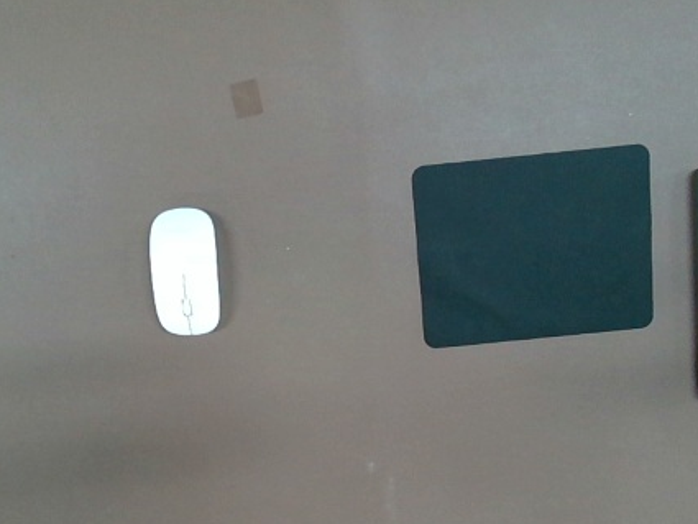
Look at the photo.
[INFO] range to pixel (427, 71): 55.4 cm
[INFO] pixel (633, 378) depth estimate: 59.2 cm
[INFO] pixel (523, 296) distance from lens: 57.8 cm
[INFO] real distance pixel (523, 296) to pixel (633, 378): 12.9 cm
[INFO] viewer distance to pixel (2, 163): 53.3 cm
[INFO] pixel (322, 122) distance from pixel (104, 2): 20.6 cm
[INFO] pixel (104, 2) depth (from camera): 52.8 cm
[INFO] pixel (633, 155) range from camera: 57.3 cm
